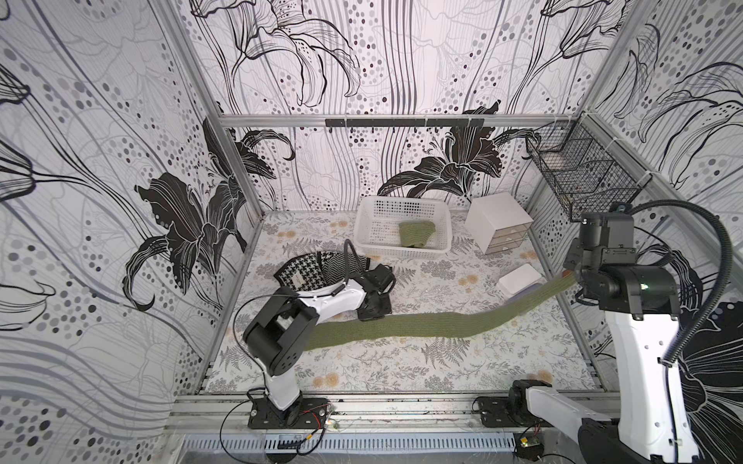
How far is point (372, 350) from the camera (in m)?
0.864
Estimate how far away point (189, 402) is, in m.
0.787
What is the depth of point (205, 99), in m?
0.856
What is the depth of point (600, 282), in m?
0.403
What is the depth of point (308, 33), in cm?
76.3
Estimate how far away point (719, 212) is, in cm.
56.9
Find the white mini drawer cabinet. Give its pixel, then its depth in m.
(496, 222), 1.010 m
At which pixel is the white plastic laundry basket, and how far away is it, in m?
(385, 226), 1.178 m
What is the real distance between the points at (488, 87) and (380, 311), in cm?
75.9
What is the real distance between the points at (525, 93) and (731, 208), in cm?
57.3
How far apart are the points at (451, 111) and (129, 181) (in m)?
0.901
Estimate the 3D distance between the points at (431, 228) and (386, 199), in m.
0.264
